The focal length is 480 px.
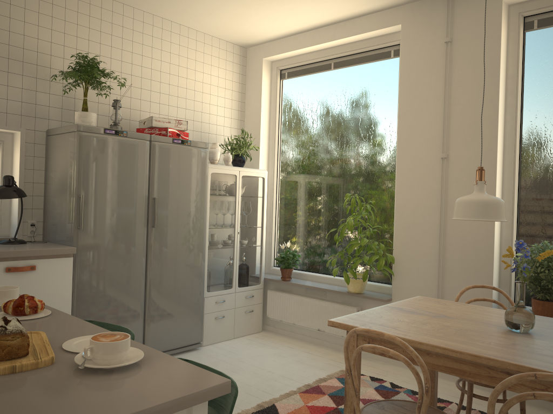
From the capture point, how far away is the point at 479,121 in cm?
343

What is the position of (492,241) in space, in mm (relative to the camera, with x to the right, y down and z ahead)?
(1514, 269, 3353)

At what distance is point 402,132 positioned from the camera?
12.6ft

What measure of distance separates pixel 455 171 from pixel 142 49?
110 inches

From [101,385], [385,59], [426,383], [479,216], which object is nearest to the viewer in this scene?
[101,385]

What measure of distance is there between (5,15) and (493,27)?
3429 mm

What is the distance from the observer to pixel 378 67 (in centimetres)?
420

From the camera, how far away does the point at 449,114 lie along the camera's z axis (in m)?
3.58

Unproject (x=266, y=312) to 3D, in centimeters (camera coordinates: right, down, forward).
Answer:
(-10, 110, 480)

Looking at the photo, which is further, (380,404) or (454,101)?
(454,101)

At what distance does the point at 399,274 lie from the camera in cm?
383

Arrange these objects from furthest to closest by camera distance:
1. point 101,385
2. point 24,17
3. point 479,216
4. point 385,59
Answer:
point 385,59
point 24,17
point 479,216
point 101,385

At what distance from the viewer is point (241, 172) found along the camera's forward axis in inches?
174

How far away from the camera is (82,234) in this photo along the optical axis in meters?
3.27

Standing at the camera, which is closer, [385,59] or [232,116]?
[385,59]

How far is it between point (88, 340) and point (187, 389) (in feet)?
1.52

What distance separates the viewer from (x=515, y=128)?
3406 millimetres

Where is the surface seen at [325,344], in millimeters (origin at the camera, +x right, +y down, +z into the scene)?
(443, 1268, 4291)

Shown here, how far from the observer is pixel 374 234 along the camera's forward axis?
4189mm

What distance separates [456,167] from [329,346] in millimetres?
1908

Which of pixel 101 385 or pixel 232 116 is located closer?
pixel 101 385

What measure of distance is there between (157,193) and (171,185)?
0.14 meters

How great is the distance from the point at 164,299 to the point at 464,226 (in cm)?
235
